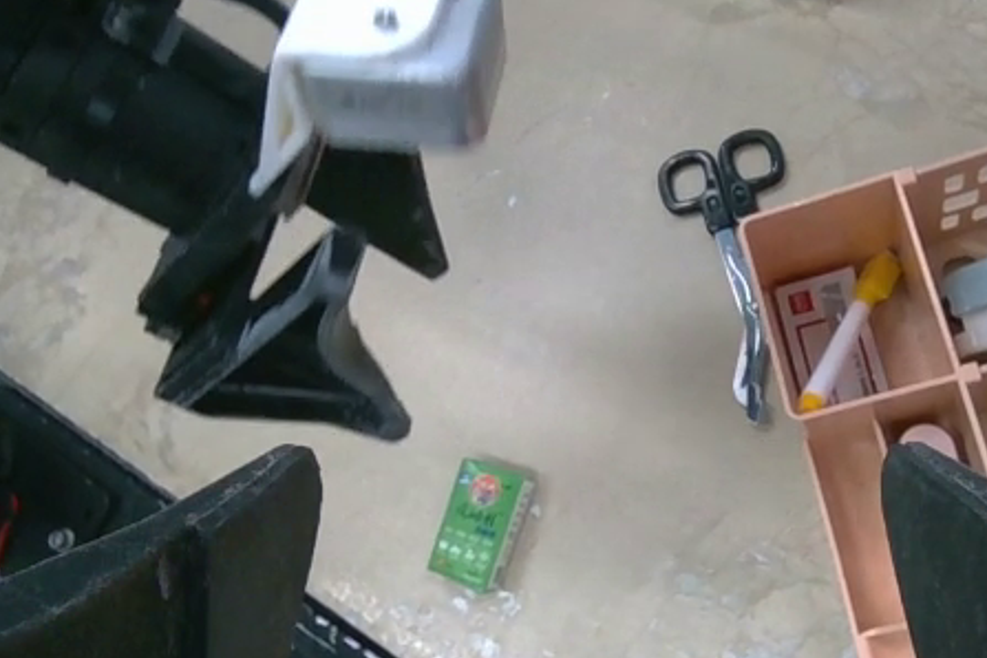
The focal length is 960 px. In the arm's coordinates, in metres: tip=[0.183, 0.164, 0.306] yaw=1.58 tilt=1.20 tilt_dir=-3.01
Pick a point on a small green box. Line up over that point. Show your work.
Small green box: at (491, 495)
Spot straight below the gripper: (814, 581)
Gap right in the picture ~ -0.148 m
Gap up in the picture ~ 0.043 m
Picture right, in the arm's axes = (cos(yaw), sin(yaw)) = (cos(1.58), sin(1.58)) = (-0.009, 1.000)
Picture up, in the arm's axes = (-sin(yaw), cos(yaw)) = (-1.000, -0.009)
Move = gap right * picture right + gap up * picture up = -0.148 * (-0.009, 1.000) + 0.043 * (-1.000, -0.009) = (-0.042, -0.148) m
New position = tip + move = (0.183, 0.164) + (-0.042, -0.148) = (0.141, 0.016) m
Distance to move = sqrt((-0.042)**2 + (-0.148)**2) = 0.154 m
Lined up before moving (within 0.02 m)? 0.154 >= 0.02, so no
